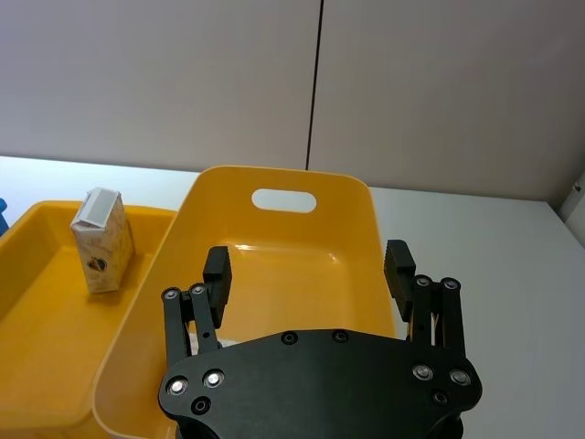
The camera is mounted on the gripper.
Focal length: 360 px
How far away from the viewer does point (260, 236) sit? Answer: 47.9 cm.
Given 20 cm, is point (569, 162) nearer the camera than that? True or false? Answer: False.
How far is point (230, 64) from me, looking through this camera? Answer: 47.9 cm.
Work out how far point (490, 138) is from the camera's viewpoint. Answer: 50.7 cm.
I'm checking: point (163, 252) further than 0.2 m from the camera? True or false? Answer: True.
